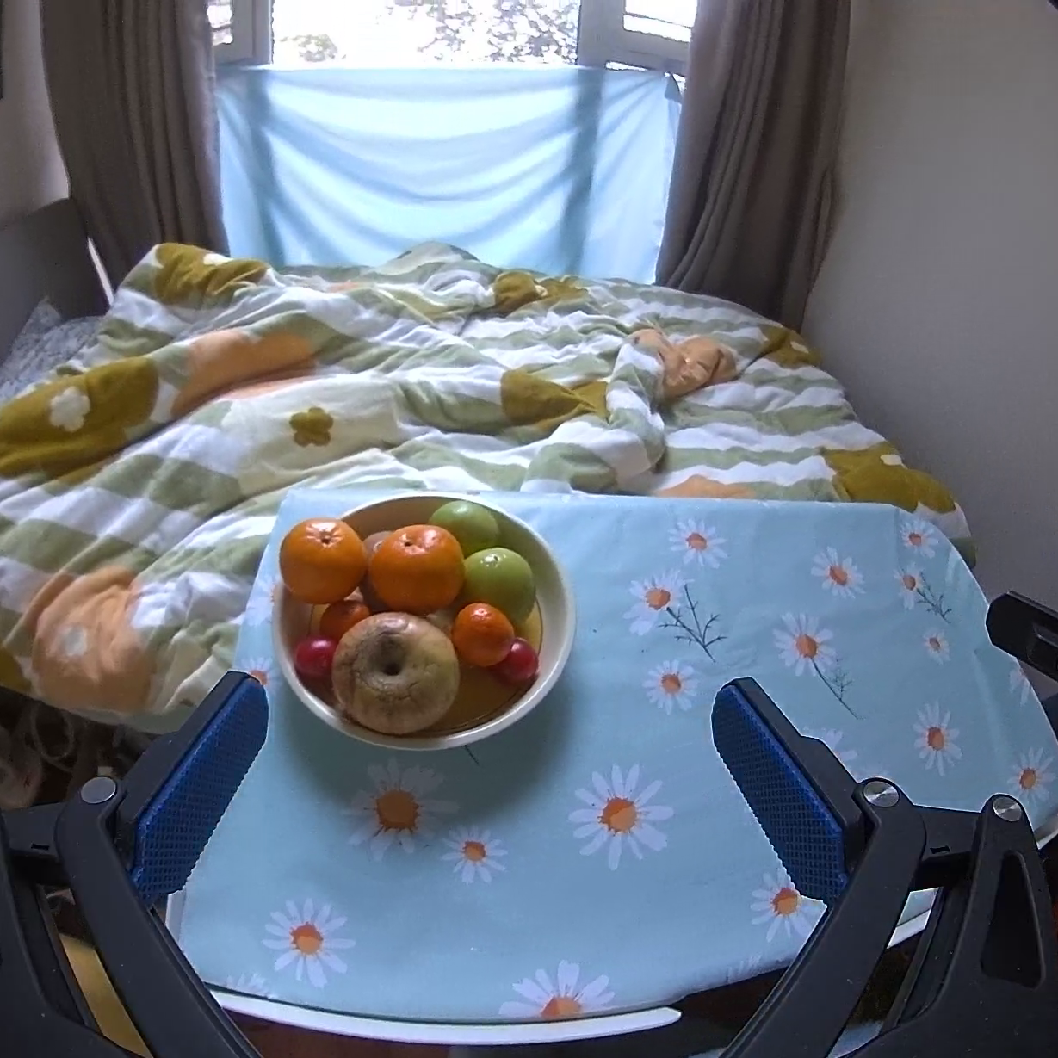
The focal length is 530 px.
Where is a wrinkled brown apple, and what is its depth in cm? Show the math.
Pixel: (398, 674)
Edges: (332, 673), (459, 673)
Span in pixels = 459 − 332 = 127 px
Actual span ≈ 7.0 cm
Distance = focal length × actual span / span in pixels = 530 × 7.0 / 127 = 29.2 cm
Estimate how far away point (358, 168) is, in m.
1.216
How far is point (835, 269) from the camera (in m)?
1.088
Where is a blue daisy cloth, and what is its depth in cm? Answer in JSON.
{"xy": [584, 864], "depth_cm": 26.0}
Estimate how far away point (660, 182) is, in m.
1.279
